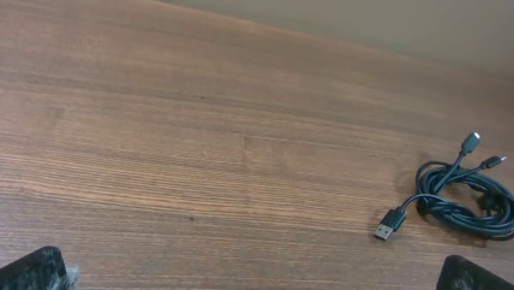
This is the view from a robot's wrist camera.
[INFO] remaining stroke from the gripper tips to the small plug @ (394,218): 7.5 inches
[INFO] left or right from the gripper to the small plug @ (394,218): Right
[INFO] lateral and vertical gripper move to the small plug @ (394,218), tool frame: Right: 4.5 inches, down: 5.3 inches
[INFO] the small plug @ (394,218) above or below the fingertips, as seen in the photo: Above
